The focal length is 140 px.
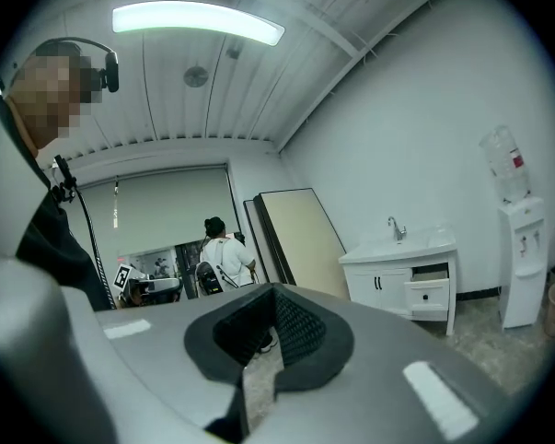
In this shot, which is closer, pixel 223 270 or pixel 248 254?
pixel 223 270

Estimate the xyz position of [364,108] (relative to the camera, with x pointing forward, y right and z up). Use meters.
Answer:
(1.166, 1.016, 1.298)

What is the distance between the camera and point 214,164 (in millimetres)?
2126

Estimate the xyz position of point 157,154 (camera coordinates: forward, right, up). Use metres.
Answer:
(1.452, -1.690, 0.935)

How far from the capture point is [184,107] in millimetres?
1183

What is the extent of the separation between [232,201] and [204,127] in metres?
1.210

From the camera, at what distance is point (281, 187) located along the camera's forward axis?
7.726ft

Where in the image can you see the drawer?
(429, 295)

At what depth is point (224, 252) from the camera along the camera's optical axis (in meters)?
1.226

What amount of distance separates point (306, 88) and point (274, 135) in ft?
3.375

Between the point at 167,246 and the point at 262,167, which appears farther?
the point at 262,167

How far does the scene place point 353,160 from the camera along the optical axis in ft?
4.863

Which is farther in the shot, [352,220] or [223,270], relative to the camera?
[352,220]

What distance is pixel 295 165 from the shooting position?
7.720ft

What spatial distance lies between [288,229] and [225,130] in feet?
5.907

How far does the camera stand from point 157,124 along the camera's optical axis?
1220mm

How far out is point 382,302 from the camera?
3.369ft

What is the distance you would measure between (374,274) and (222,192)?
2250mm
